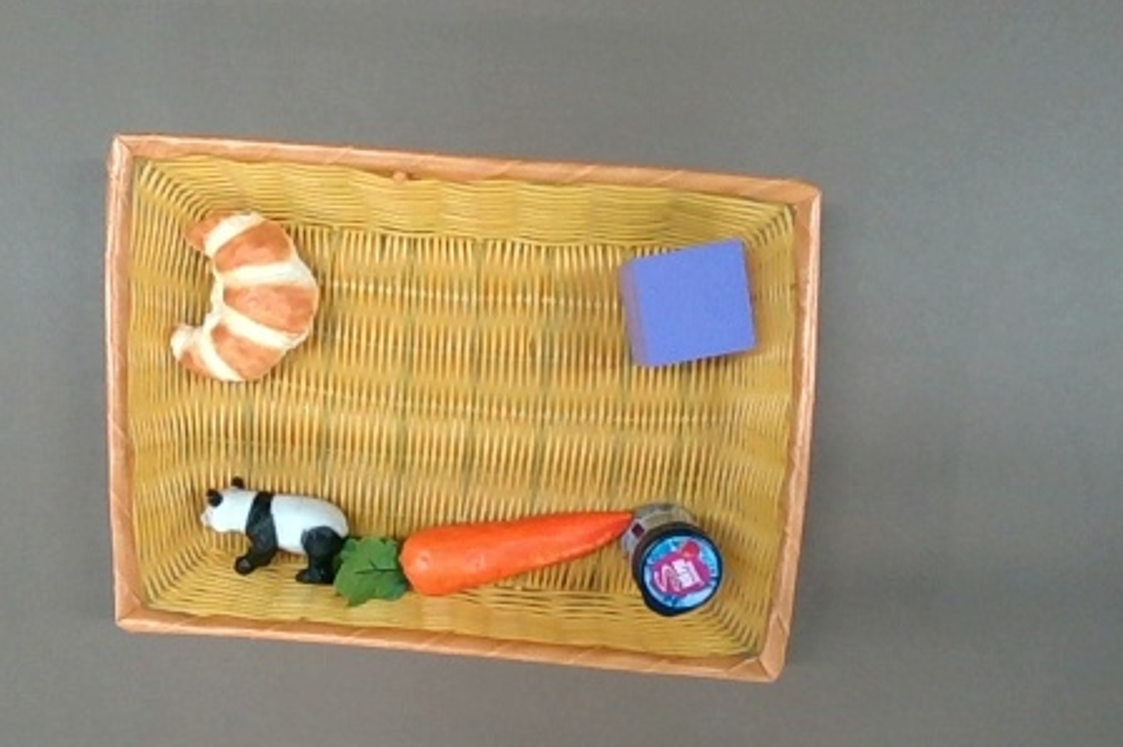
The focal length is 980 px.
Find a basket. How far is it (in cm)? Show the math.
Location: (464, 384)
Edges: (108, 382), (808, 431)
Span in pixels = √((808 − 108)² + (431 − 382)²) = 702 px
Actual span ≈ 39.8 cm
Depth = focal length × actual span / span in pixels = 980 × 39.8 / 702 = 55.6 cm
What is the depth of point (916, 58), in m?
0.580
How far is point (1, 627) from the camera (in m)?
0.639
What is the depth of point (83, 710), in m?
0.644
